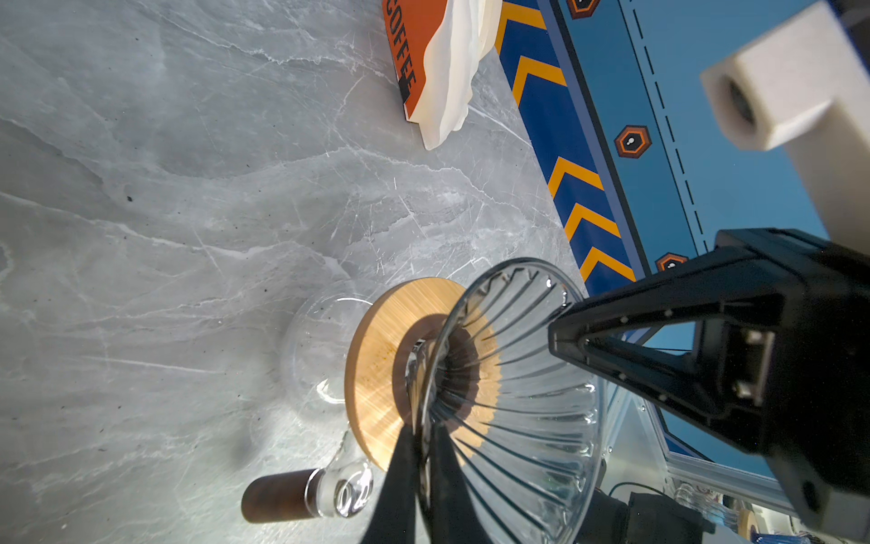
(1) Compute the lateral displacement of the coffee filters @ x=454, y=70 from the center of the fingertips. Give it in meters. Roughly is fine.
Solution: right 0.03 m
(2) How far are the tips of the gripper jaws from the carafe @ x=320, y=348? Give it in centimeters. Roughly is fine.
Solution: 18 cm
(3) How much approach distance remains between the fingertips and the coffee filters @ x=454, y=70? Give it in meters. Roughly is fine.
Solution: 0.26 m
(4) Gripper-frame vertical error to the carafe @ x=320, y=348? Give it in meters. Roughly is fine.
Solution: down 0.08 m
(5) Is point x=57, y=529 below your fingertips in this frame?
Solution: yes
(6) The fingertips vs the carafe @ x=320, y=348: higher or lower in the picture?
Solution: lower
